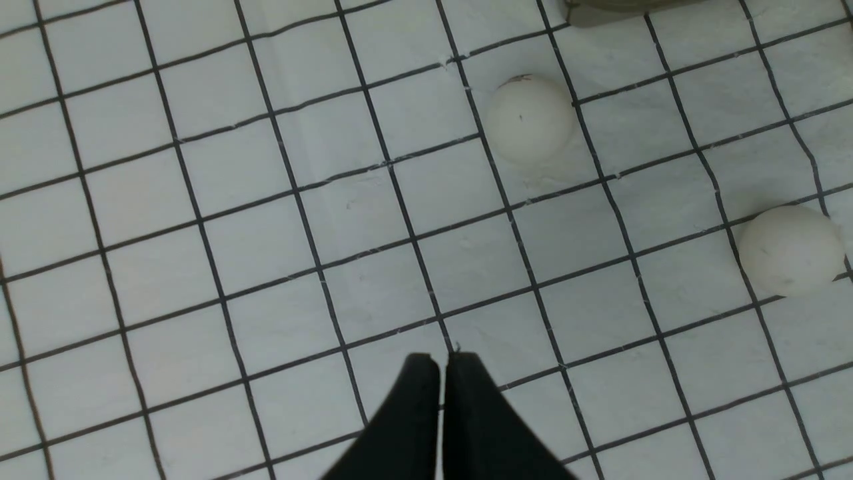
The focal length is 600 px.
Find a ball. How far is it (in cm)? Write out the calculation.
Location: (792, 245)
Endpoints: (780, 206), (802, 294)
Apparent size = sqrt((802 - 780)^2 + (294 - 206)^2) = 91 px
Actual size: about 3.8 cm
Depth = focal length * actual size / apparent size = 600 * 3.8 / 91 = 25.1 cm
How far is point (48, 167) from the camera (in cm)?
29.0
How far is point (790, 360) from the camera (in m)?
0.28
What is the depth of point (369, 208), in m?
0.29
